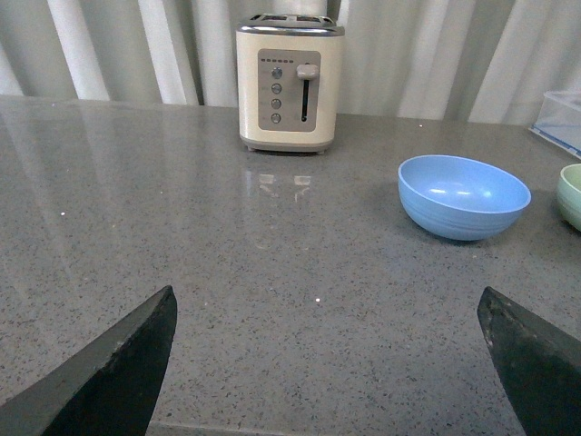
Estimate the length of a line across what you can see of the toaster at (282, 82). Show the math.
Real size ≈ 14.8 cm
Edge pixels: (238, 81), (338, 85)
Apparent size = √((338 − 238)² + (85 − 81)²) = 100 px
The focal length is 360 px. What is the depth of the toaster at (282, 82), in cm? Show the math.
Depth = focal length × real size ÷ apparent size = 360 × 14.8 ÷ 100 = 53.3 cm
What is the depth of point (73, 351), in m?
0.258
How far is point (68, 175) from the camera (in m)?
0.493
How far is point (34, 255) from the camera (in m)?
0.346
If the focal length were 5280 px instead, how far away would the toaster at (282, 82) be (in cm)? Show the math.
Depth = focal length × real size ÷ apparent size = 5280 × 14.8 ÷ 100 = 781.4 cm
